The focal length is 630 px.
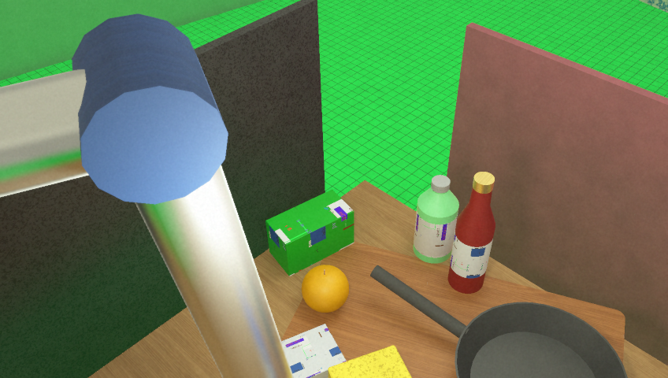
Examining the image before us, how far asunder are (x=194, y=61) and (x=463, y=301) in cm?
78.5

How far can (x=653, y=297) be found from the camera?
4.303 ft

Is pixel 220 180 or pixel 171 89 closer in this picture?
pixel 171 89

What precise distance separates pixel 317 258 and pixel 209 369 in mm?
267

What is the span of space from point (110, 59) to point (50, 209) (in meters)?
0.661

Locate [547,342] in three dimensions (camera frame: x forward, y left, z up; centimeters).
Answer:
(98.2, -33.0, -23.8)

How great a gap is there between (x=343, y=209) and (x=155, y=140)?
2.530 ft

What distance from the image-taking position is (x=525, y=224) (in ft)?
4.825

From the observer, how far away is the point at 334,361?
93.6cm

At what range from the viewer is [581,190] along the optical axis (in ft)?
4.287

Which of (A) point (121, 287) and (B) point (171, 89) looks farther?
(A) point (121, 287)

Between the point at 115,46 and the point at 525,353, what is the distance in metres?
0.815

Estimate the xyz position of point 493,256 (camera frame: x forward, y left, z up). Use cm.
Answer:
(160.8, -40.5, -17.1)

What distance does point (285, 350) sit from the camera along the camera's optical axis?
0.953 metres

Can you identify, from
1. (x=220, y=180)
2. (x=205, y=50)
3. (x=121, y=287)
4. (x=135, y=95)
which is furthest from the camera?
(x=121, y=287)

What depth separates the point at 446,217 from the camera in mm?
1036

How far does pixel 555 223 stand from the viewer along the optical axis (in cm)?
140.2

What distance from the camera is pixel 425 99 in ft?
8.974

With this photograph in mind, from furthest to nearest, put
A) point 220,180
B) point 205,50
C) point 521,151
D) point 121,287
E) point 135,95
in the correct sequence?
point 521,151
point 121,287
point 205,50
point 220,180
point 135,95

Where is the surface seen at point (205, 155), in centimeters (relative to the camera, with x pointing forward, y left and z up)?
(35.4, 7.2, 1.9)

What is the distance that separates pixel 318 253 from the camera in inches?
43.54

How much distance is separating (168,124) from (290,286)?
0.772 metres
